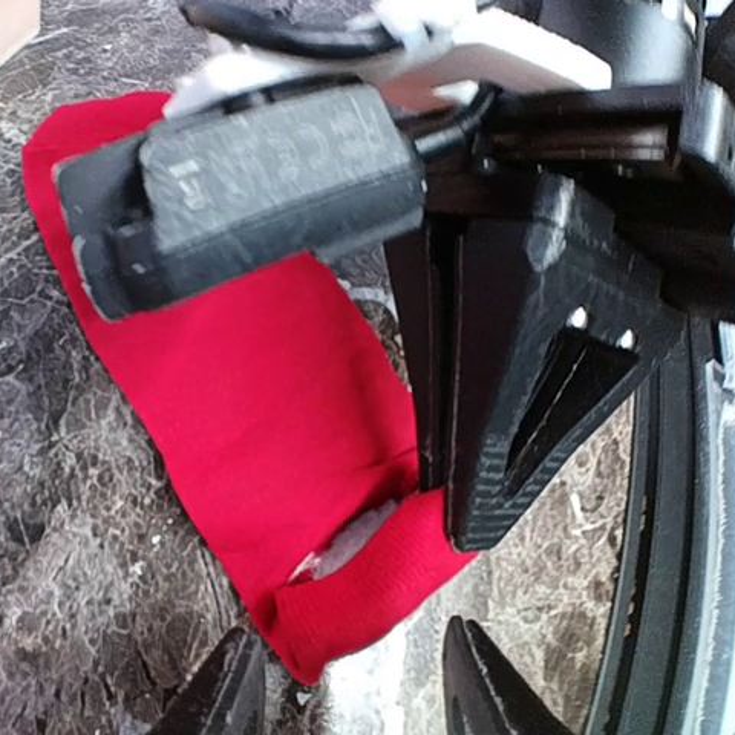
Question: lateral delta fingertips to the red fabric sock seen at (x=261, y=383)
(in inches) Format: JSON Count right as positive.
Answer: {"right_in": -1.0}

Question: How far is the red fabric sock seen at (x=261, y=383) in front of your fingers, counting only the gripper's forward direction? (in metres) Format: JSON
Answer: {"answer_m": 0.070}

